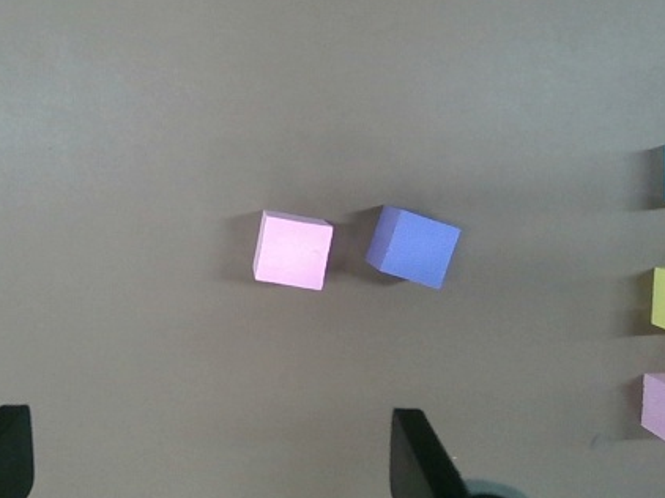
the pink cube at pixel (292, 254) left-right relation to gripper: right
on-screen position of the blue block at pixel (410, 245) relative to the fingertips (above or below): above
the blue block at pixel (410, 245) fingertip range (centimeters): 43.3
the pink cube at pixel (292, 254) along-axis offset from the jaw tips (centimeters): 39.7
